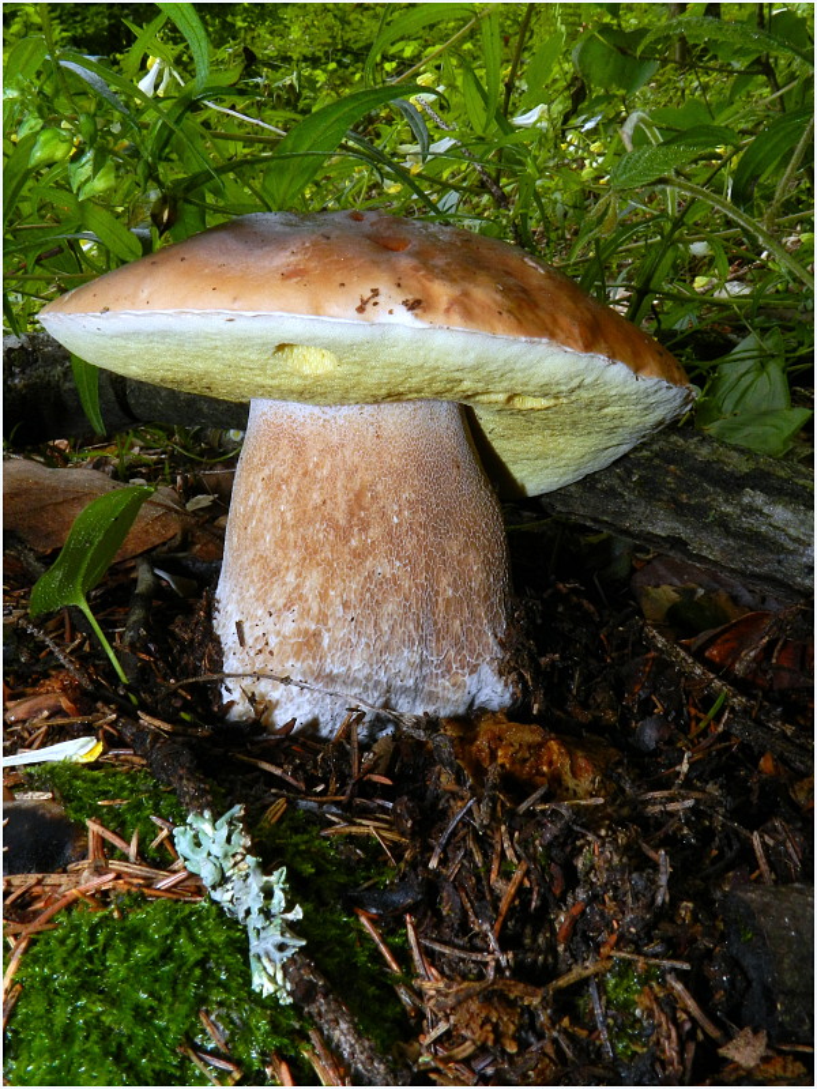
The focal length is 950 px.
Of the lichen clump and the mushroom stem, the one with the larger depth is the mushroom stem.
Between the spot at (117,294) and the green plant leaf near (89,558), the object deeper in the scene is the green plant leaf near (89,558).
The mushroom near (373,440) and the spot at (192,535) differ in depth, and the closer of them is the mushroom near (373,440).
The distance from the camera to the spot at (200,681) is 25.5 cm.
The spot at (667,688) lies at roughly 27.3 cm from the camera.
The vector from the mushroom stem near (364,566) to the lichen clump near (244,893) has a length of 9.3 cm.
